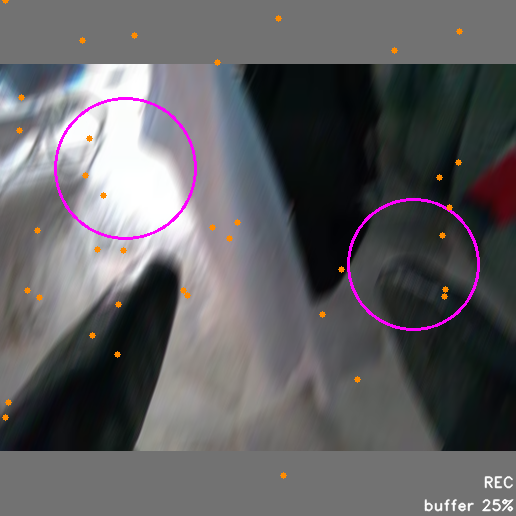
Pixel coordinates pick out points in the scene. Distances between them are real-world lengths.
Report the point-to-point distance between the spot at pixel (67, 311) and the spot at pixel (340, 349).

80.8 cm

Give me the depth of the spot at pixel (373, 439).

65.7 cm

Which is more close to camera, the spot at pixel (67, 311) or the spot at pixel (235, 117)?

the spot at pixel (235, 117)

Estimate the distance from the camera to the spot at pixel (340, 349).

79.2 cm

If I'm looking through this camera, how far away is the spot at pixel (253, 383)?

77.0 cm

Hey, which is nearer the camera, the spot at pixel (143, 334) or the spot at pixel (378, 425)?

the spot at pixel (143, 334)

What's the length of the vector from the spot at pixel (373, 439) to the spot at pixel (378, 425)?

3.1 cm

